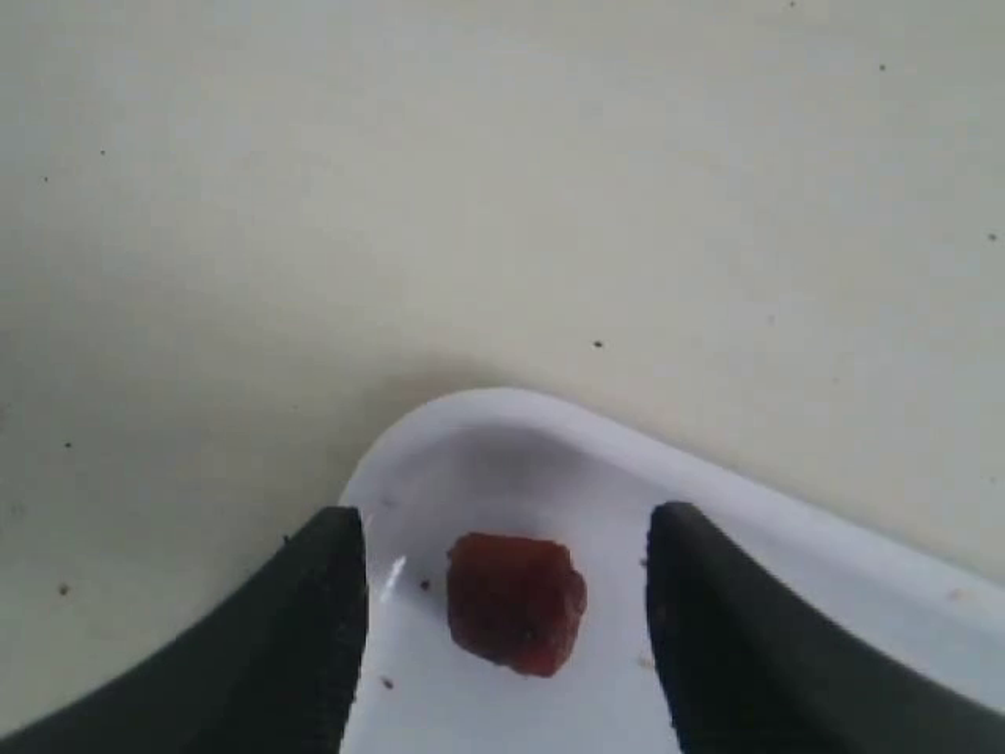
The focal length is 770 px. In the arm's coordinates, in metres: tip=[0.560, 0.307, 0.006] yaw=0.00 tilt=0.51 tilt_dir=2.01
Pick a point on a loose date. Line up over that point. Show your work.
Loose date: at (515, 603)
Spot straight below the gripper: (521, 553)
Offset right in the picture ≈ -0.001 m
Offset up in the picture ≈ -0.008 m
Picture right, in the arm's axes = (cos(yaw), sin(yaw)) = (cos(0.00), sin(0.00)) = (1.000, 0.000)
Picture up, in the arm's axes = (-sin(yaw), cos(yaw)) = (0.000, 1.000)
Move = offset right × picture right + offset up × picture up = -0.001 × (1.000, 0.000) + (-0.008) × (0.000, 1.000) = (-0.001, -0.008) m
New position = tip + move = (0.560, 0.307) + (-0.001, -0.008) = (0.559, 0.299) m
Distance to move = √((-0.001)² + (-0.008)²) = 0.008 m
Lined up already (within 0.02 m)? 0.008 < 0.02, so yes
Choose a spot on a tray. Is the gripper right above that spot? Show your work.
Tray: at (473, 423)
Spot straight below the gripper: (521, 553)
Offset right in the picture ≈ -0.013 m
Offset up in the picture ≈ 0.021 m
Picture right, in the arm's axes = (cos(yaw), sin(yaw)) = (cos(0.00), sin(0.00)) = (1.000, 0.000)
Picture up, in the arm's axes = (-sin(yaw), cos(yaw)) = (0.000, 1.000)
Move = offset right × picture right + offset up × picture up = -0.013 × (1.000, 0.000) + 0.021 × (0.000, 1.000) = (-0.013, 0.021) m
New position = tip + move = (0.560, 0.307) + (-0.013, 0.021) = (0.547, 0.328) m
Distance to move = √((-0.013)² + 0.021²) = 0.025 m
Lined up (within 0.02 m)? 0.025 ≥ 0.02, so no
